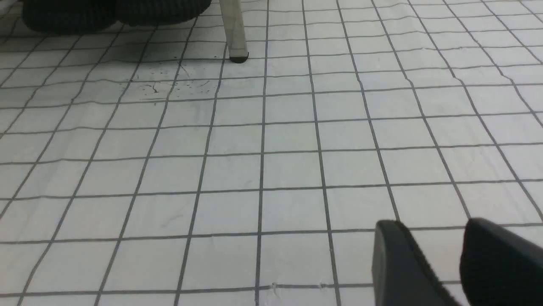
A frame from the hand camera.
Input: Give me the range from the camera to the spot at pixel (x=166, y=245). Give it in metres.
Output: 0.269m
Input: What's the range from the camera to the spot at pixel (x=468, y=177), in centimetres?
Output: 30.5cm
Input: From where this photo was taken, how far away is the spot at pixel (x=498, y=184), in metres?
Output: 0.299m
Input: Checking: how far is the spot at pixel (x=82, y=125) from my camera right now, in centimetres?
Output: 36.6cm
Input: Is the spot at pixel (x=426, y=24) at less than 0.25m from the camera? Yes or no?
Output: No
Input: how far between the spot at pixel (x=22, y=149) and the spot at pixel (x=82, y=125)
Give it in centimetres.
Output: 5.4cm
